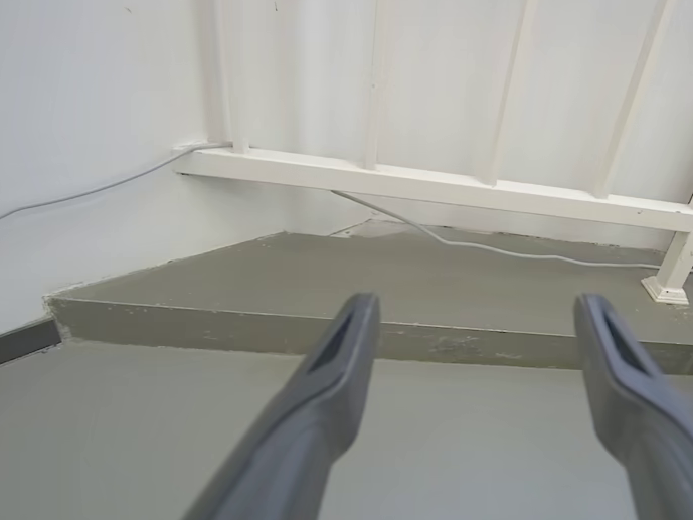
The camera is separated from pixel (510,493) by 57.8 centimeters.
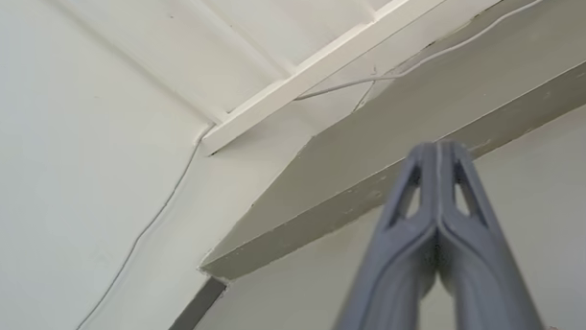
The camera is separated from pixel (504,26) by 79.8 centimeters.
